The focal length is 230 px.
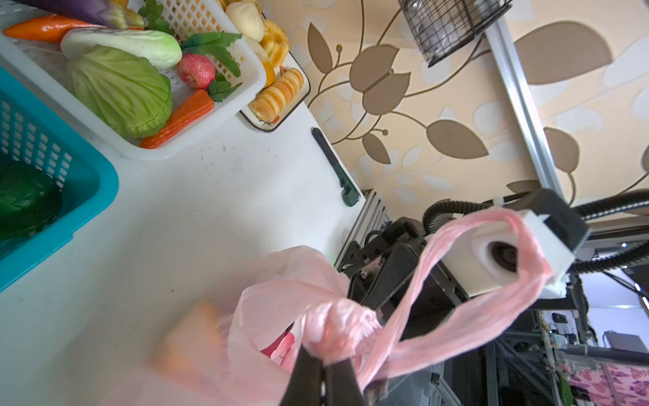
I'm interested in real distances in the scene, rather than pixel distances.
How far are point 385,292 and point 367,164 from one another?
1.979 feet

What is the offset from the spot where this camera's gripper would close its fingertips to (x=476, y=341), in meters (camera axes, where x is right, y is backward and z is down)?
(0.067, -0.003, 0.005)

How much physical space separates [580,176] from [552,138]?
0.106m

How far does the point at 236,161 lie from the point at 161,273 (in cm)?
21.1

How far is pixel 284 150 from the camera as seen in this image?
52.0 cm

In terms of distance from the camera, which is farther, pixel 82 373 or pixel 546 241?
pixel 82 373

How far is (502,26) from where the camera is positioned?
1.316ft

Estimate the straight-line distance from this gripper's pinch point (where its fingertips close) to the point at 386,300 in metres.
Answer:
0.069

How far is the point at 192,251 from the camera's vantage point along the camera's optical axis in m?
0.341

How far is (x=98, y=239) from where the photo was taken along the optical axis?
0.901 ft

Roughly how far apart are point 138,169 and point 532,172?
777 millimetres

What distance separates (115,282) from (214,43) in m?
0.341

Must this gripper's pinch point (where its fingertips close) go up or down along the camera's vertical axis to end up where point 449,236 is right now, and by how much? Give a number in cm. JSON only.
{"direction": "up", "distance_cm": 3.5}

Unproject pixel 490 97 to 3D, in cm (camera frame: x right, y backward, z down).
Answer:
(36.0, -48.6, -21.1)

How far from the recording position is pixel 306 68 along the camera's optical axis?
634mm

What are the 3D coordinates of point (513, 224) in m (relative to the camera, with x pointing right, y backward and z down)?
(0.094, -0.112, 0.010)

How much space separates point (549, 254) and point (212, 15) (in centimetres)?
48.3

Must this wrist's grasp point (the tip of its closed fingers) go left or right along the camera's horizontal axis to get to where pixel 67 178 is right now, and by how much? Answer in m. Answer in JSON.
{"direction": "left", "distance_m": 0.259}

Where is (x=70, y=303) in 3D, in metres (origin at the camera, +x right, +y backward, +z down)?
(-0.278, -0.247, 0.103)

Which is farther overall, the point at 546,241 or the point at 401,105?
the point at 401,105

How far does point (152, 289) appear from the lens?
29.8cm

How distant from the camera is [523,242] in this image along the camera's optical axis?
0.354 feet

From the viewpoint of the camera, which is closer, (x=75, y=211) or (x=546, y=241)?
(x=546, y=241)

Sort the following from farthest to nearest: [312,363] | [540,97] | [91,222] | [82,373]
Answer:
[540,97], [91,222], [82,373], [312,363]

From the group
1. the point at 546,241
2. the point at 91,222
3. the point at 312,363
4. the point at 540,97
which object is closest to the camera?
the point at 312,363

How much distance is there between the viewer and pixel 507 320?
0.096 metres

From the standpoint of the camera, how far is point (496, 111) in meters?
0.494
